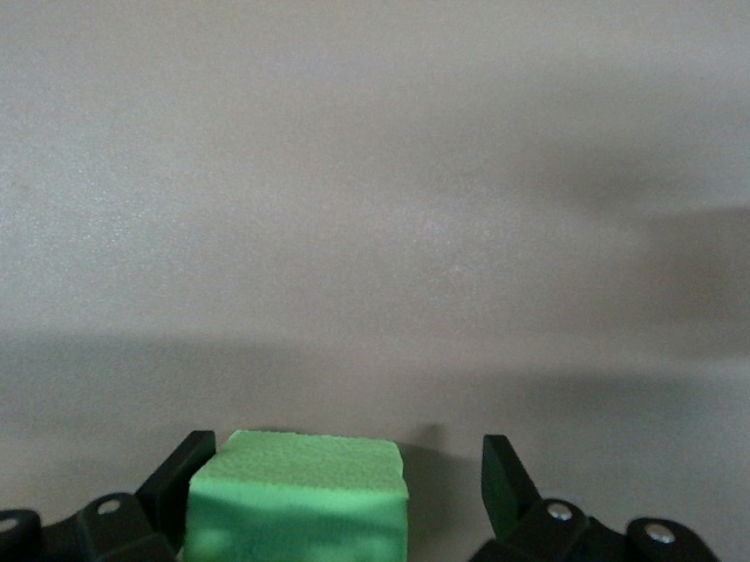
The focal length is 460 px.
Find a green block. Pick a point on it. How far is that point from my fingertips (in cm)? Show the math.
Where the fingertips would meet: at (350, 457), depth ≈ 16.4 cm
Green block: at (279, 497), depth ≈ 11.7 cm
Ahead = object depth - fingertip depth = 11.7 - 16.4 = -4.7 cm
Right of the fingertips ≈ -1.5 cm
Down from the fingertips ≈ -0.7 cm
Straight-line distance = √(ahead² + right² + down²) = √((-4.7)² + (-1.5)² + (-0.7)²) = 5.0 cm
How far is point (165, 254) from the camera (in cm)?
17.1
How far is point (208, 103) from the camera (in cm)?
17.5
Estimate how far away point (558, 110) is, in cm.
18.8
